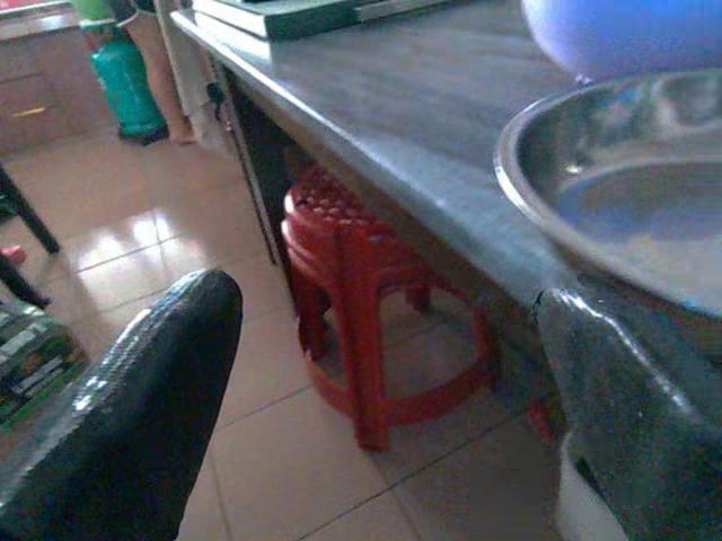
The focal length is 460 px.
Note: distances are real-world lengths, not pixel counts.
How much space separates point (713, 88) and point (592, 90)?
0.127ft

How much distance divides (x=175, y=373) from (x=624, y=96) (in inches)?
6.76

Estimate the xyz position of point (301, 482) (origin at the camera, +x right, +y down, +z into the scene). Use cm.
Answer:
(-9.9, 40.3, 82.0)

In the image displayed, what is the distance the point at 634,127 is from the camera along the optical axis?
0.161 meters

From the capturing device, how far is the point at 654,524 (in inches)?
2.52

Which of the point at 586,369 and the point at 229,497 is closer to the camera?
the point at 586,369

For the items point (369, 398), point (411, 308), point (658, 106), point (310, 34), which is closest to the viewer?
point (658, 106)

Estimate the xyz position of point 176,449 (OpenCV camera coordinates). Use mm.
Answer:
(-28, 29, 70)

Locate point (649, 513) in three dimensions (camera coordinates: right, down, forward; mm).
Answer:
(42, 36, 65)

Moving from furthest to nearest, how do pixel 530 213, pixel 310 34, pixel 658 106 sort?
pixel 310 34 > pixel 658 106 > pixel 530 213

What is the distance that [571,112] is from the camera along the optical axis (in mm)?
161

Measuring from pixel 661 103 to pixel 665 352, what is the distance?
0.437 ft

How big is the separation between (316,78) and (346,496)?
28.31 inches

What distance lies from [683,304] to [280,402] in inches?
37.57

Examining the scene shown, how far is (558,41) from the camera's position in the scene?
21.0 cm

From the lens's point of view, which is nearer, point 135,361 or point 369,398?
point 135,361

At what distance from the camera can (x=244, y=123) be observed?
0.743 m

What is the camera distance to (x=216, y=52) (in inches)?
18.89

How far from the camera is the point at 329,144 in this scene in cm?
25.3

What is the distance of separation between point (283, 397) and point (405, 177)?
0.864 metres

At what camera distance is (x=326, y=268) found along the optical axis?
62.6 centimetres

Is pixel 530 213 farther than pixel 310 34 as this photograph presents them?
No

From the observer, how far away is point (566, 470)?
0.567 metres
